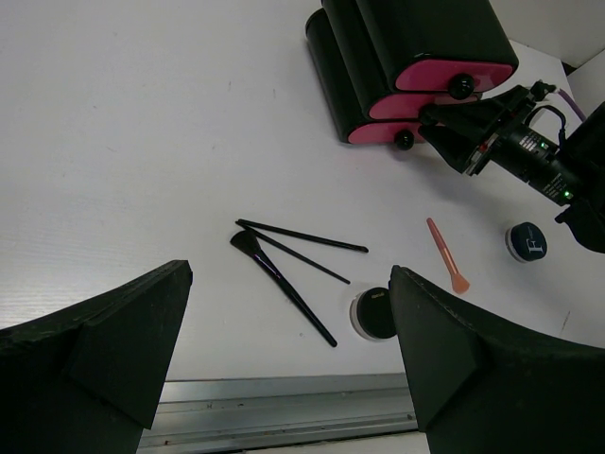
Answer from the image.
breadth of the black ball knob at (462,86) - 2.9 cm
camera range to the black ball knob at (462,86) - 43.6 cm
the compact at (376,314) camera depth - 44.2 cm
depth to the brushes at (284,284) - 43.0 cm
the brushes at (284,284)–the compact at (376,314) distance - 11.7 cm
